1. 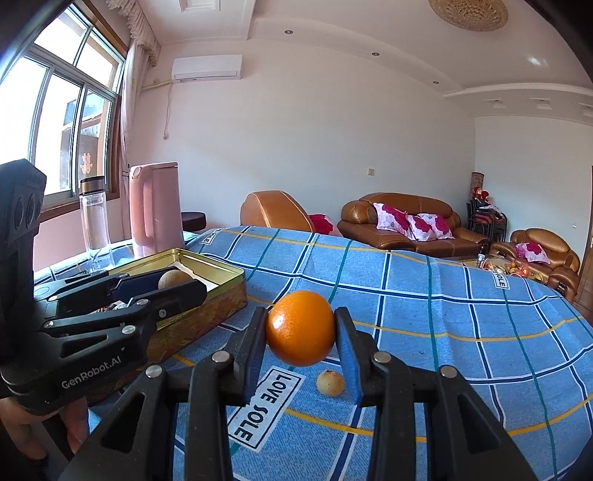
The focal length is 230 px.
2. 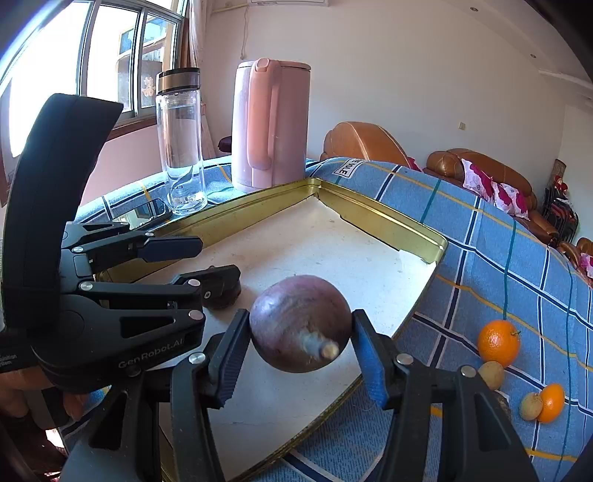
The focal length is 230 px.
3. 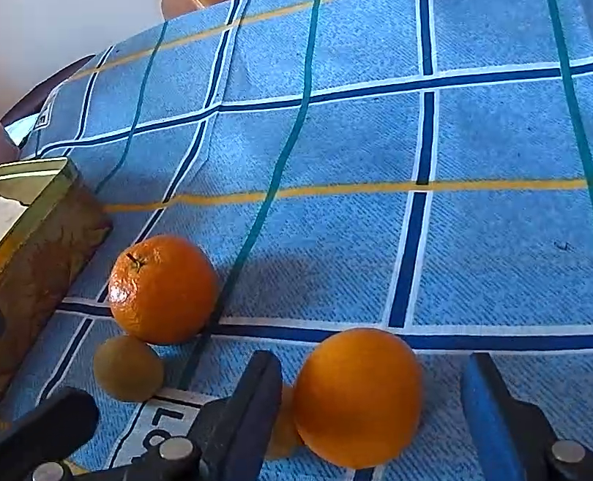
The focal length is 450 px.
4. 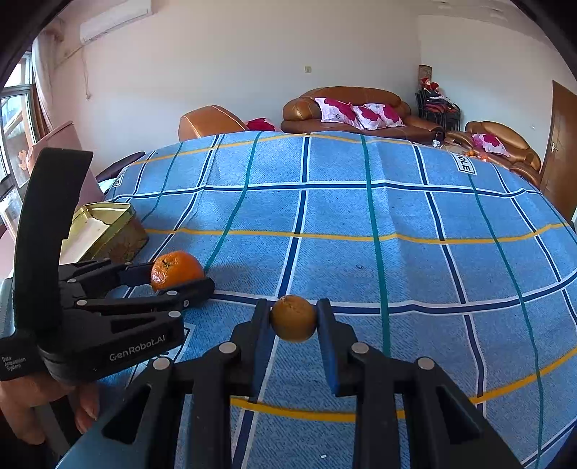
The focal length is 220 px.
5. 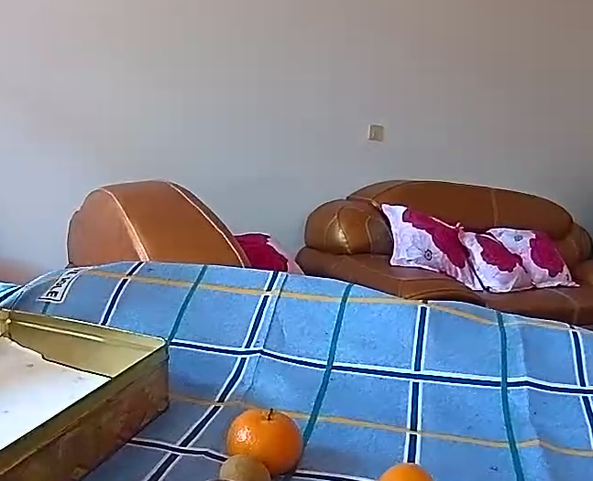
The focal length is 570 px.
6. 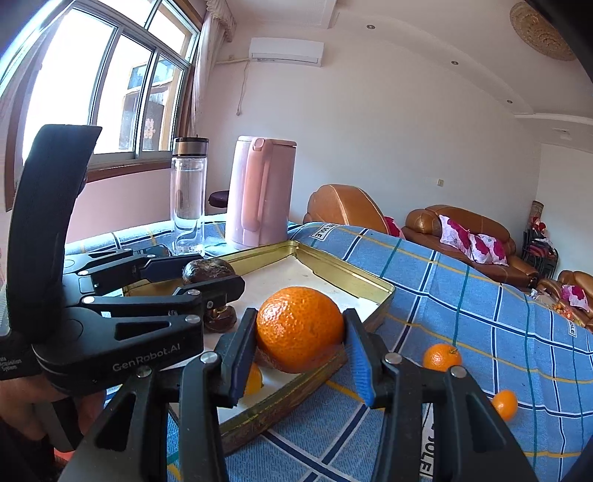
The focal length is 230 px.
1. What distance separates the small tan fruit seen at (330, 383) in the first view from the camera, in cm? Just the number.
17
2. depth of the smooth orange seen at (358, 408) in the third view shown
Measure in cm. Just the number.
10
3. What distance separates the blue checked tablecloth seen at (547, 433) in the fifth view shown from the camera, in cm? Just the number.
39
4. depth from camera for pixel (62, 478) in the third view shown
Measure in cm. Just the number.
7
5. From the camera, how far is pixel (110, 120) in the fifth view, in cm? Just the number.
249
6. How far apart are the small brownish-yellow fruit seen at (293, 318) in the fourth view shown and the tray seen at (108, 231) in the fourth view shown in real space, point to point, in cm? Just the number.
22
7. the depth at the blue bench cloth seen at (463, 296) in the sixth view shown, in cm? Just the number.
31
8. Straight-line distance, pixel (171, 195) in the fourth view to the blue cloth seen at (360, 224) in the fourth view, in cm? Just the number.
27
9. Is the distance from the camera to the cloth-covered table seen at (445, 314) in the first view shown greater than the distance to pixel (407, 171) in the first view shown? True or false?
False.
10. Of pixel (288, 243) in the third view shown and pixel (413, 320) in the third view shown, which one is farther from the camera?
pixel (288, 243) in the third view shown
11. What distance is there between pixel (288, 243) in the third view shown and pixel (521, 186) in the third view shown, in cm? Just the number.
11
